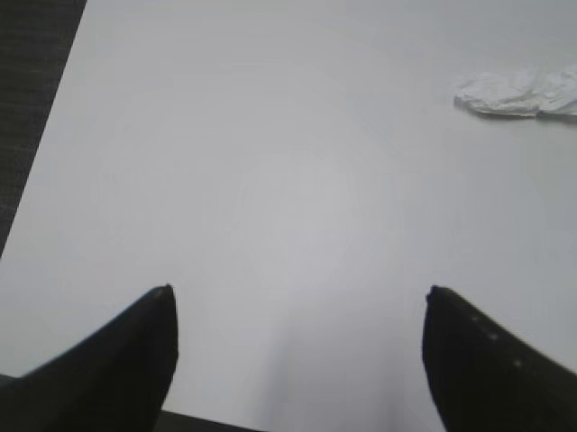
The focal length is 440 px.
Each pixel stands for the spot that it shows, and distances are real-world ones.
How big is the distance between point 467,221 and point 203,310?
0.692 feet

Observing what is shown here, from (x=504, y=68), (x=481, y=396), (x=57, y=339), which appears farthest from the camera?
(x=504, y=68)

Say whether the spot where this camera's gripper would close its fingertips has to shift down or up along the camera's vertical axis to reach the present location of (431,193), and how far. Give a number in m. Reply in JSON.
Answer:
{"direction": "up", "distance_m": 0.040}

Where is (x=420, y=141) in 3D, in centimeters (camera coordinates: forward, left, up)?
(35.8, -10.5, 4.9)

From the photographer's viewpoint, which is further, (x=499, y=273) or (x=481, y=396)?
(x=499, y=273)

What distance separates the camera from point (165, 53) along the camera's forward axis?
40.1cm

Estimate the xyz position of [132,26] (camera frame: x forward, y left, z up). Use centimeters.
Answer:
(41.1, 14.6, 16.2)

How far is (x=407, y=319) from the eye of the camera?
1.054 feet

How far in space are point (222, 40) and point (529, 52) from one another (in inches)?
10.36

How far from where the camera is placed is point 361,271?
1.094 ft

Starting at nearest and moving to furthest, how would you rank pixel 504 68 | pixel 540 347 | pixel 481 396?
1. pixel 481 396
2. pixel 540 347
3. pixel 504 68

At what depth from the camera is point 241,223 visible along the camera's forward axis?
1.151ft

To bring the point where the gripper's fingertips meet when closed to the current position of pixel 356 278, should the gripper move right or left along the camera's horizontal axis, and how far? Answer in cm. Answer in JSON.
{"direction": "right", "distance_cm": 4.7}

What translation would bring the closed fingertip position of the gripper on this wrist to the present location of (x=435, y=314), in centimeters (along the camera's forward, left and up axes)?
(-1.1, -3.3, 0.5)

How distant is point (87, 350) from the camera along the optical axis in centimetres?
8.5

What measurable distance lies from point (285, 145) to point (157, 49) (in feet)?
0.497

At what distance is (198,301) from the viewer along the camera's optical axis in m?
0.336

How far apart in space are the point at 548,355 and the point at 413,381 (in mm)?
95

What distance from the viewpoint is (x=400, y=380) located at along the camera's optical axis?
1.018 feet

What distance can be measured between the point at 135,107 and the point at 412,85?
0.238 metres

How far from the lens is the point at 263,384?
12.44 inches

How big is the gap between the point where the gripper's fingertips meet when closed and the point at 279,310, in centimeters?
21.5

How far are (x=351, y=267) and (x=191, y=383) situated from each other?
0.469 feet

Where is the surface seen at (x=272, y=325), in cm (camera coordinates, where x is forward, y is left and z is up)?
(32.7, 1.4, -9.1)

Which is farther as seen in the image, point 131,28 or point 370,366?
point 131,28

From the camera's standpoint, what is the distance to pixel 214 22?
40.5 centimetres
